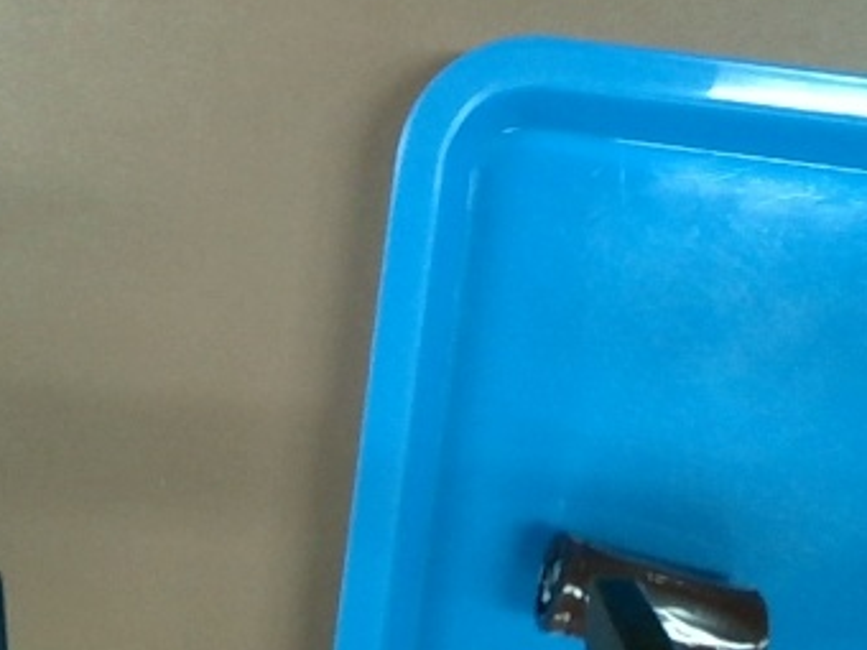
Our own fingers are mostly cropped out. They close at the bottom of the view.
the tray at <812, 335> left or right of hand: Right
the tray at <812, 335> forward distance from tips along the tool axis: 13.6cm
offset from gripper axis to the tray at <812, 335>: Right 14.7cm, up 2.6cm
